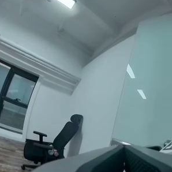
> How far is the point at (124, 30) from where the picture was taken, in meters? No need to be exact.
1.65 m
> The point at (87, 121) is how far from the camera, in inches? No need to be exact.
48 in
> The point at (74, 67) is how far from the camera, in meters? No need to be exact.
2.55 m
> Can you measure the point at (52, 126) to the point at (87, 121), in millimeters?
1394 mm
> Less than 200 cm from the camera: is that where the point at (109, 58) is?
Yep
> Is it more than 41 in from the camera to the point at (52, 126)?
Yep
